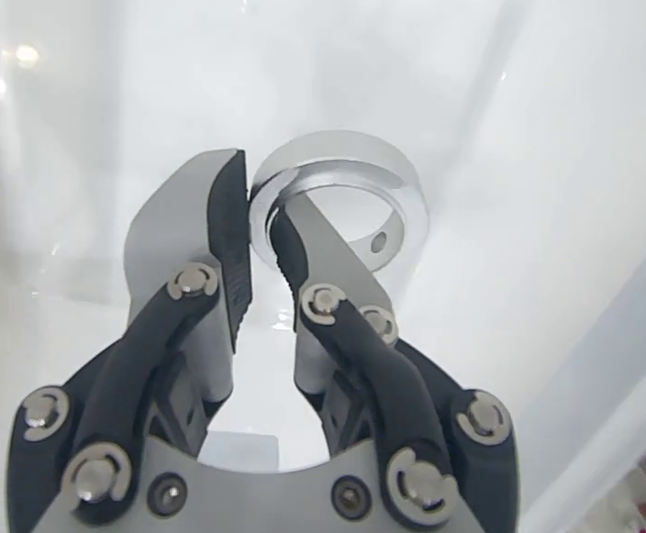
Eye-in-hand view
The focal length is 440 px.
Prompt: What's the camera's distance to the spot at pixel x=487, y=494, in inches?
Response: 2.9 in.

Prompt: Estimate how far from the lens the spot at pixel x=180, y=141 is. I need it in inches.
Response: 6.0 in.

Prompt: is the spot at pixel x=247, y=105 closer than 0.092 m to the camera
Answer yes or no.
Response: No.

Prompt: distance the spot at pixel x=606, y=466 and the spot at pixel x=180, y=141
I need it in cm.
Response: 15.5 cm.

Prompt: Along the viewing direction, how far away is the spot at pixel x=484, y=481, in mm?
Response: 75 mm.

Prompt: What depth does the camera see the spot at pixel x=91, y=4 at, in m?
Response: 0.118 m.

